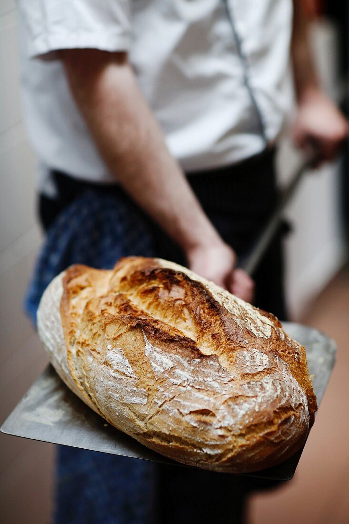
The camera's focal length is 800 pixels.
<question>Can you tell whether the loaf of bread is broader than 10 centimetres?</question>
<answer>yes</answer>
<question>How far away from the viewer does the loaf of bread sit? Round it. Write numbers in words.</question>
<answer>eighty-eight centimetres</answer>
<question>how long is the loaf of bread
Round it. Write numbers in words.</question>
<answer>thirty-three centimetres</answer>
